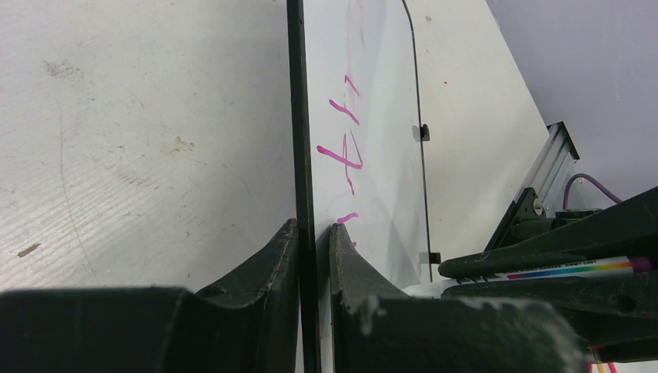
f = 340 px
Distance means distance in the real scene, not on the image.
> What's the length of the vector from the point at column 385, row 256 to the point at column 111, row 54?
Roughly 26 cm
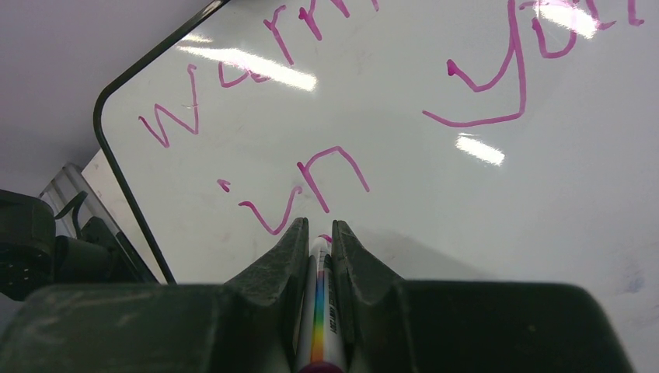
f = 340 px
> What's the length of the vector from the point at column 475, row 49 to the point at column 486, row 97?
Roughly 2 cm
